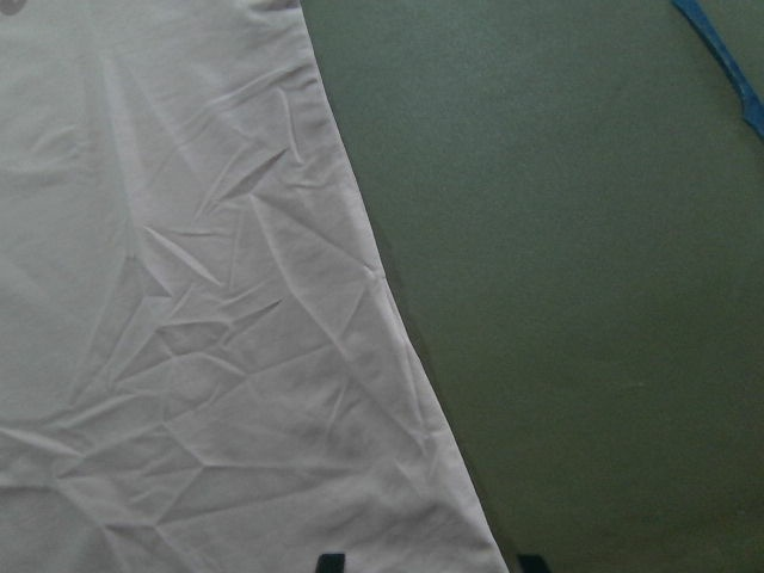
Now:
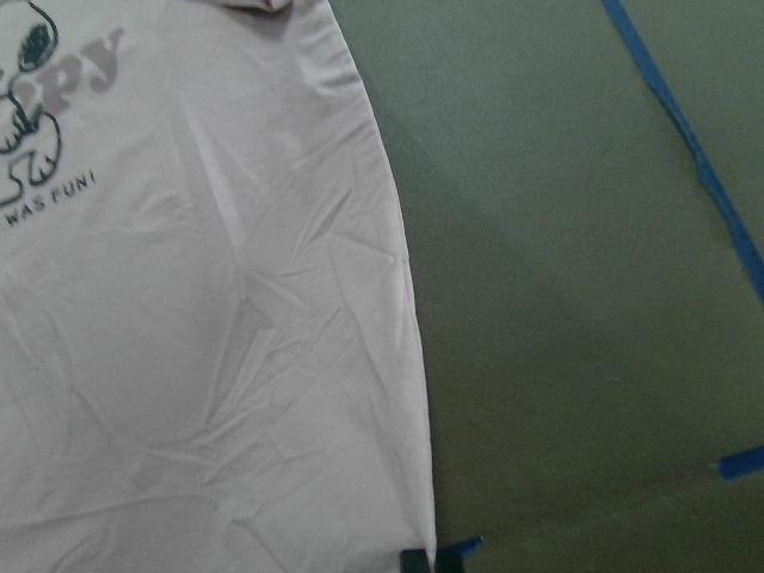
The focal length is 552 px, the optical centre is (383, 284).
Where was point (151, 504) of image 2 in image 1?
[39, 551]
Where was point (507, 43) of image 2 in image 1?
out of view
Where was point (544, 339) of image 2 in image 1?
[542, 331]
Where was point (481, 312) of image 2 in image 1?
[459, 297]
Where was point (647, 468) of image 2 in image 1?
[685, 506]
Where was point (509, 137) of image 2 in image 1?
[493, 73]
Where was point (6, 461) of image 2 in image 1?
out of view
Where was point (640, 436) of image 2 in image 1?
[674, 461]
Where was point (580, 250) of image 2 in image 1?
[588, 213]
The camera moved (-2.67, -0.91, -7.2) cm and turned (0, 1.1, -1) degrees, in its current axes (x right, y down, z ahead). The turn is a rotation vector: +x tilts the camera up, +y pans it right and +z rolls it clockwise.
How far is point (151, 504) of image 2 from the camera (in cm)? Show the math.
In image 1: (39, 551)
Lens distortion: small
Corrected for the turn = (39, 551) rotated by (0, -1.1, 1) degrees = (19, 548)
Shift in x = 19 - 151 = -132 px
Pixels from centre = 19 - 383 = -364 px
Depth = (focal length * move right - pixels from centre * move ahead) / shift = (552 * (-2.67) - (-364) * (-7.2)) / (-132) = (-1473.84 - 2620.8) / (-132) = -4094.64 / (-132) = 31.0 cm
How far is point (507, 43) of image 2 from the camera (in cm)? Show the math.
In image 1: out of view, so can't triangulate
Depth by eye ≈ 34.3 cm
